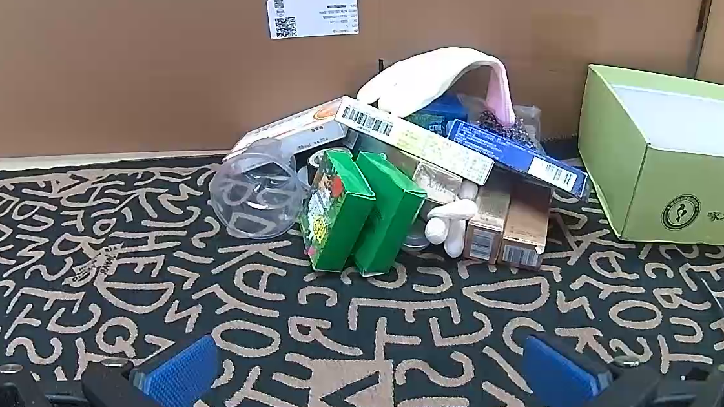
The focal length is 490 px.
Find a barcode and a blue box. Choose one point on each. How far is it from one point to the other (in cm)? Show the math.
Barcode: pixel (367, 120), depth ≈ 34.1 cm
Blue box: pixel (506, 152), depth ≈ 32.9 cm
Difference across the image ≈ 10.1 cm
Depth difference = 34.1 − 32.9 = 1.2 cm
Total distance = √(difference across the image² + depth difference²) = √(10.1² + 1.2²) = 10.2 cm
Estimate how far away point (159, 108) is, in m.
0.436
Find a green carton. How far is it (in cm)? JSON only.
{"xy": [682, 158], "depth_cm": 29.7}
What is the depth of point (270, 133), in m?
0.423
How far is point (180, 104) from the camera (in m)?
0.435
